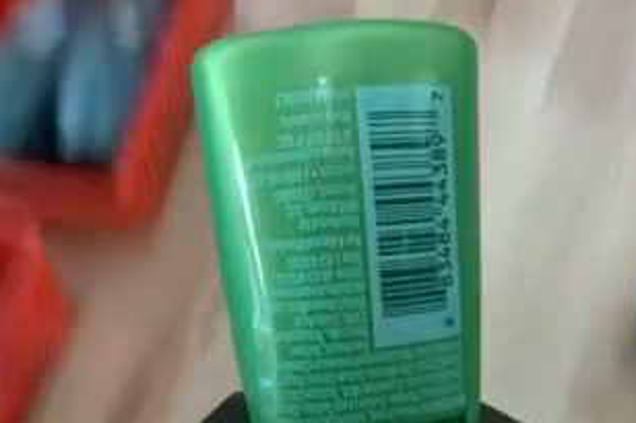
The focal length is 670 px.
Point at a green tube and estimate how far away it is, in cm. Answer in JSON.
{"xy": [354, 324], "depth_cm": 8.0}
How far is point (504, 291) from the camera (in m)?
0.243
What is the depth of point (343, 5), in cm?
29.0
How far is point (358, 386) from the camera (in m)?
0.081
